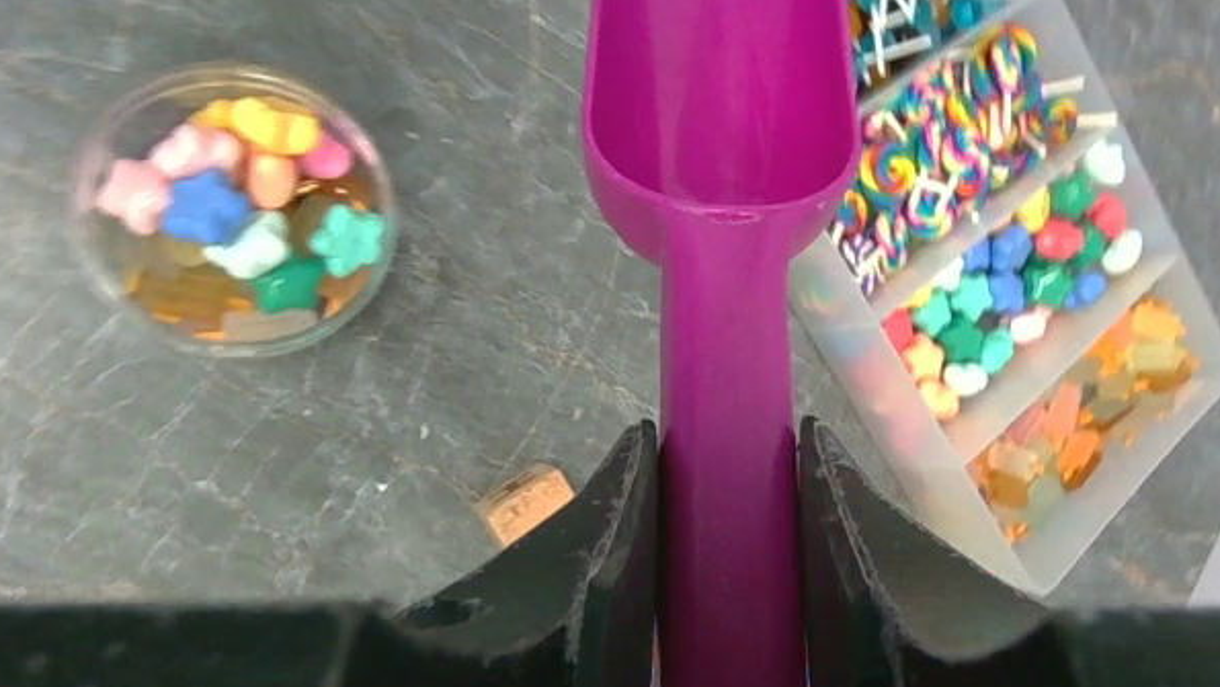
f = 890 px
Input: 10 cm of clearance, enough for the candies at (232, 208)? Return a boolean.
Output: True
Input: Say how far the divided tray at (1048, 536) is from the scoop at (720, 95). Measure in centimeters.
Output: 28.9 cm or so.
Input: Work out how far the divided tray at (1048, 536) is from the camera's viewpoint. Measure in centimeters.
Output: About 41.1 cm.
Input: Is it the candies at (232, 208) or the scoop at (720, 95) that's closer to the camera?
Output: The scoop is nearer.
